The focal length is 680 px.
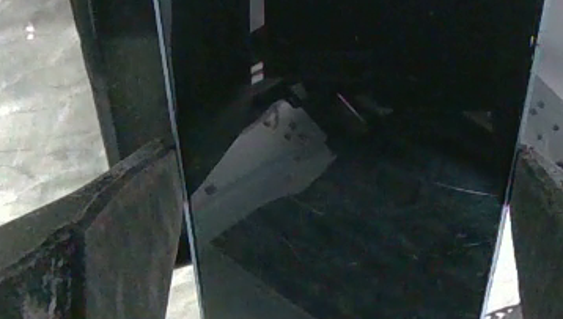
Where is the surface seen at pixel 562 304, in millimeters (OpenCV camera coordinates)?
(45, 23, 108)

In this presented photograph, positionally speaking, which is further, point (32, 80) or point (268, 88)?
point (32, 80)

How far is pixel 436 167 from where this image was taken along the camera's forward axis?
14.2 centimetres

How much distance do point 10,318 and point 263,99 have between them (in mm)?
68

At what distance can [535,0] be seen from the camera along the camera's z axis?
11.7 cm

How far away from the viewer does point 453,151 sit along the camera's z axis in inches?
5.48

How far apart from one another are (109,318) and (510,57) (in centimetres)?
8.3

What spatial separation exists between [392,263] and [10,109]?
4.02 inches

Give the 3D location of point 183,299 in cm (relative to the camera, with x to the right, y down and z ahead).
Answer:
(-3.5, 5.0, 26.5)

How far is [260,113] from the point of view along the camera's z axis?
0.140m

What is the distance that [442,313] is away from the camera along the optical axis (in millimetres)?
165

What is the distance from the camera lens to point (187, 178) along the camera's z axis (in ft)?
0.495

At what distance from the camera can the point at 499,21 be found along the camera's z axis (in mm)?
121

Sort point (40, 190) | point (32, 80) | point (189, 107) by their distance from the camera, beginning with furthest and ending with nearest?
point (40, 190) > point (32, 80) > point (189, 107)

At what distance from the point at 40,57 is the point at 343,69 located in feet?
0.266

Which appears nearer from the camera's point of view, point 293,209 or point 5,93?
point 293,209

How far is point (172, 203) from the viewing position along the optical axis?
0.459 feet
